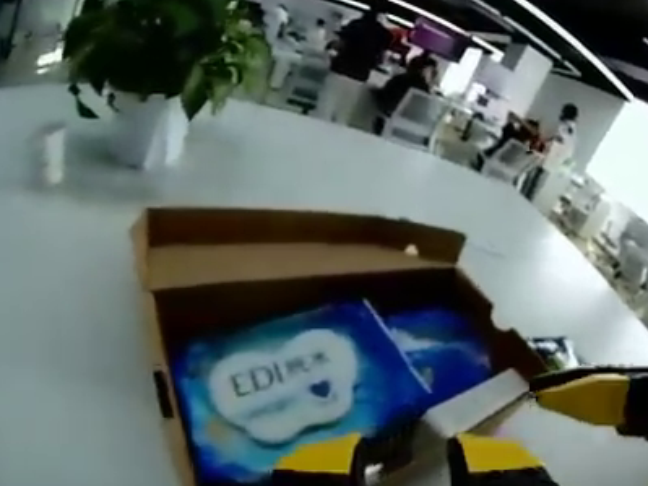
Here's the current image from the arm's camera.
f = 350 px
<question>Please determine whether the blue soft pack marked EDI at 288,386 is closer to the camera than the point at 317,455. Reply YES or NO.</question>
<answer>NO</answer>
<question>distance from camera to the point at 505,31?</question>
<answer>4.95 m</answer>
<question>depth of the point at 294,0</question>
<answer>5.10 m</answer>
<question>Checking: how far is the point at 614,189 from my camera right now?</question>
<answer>3.93 m</answer>
